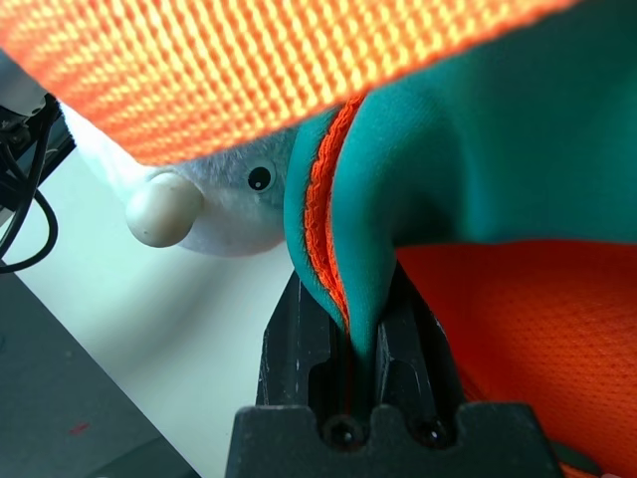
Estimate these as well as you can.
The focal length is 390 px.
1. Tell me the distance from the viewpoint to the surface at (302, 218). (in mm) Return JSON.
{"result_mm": 85}
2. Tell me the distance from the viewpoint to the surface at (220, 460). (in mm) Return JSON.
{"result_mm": 249}
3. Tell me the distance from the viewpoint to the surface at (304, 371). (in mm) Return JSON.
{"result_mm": 78}
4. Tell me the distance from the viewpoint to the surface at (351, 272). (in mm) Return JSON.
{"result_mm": 84}
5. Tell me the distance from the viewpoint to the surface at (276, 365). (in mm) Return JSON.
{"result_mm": 81}
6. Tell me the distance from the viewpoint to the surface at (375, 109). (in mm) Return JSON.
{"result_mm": 79}
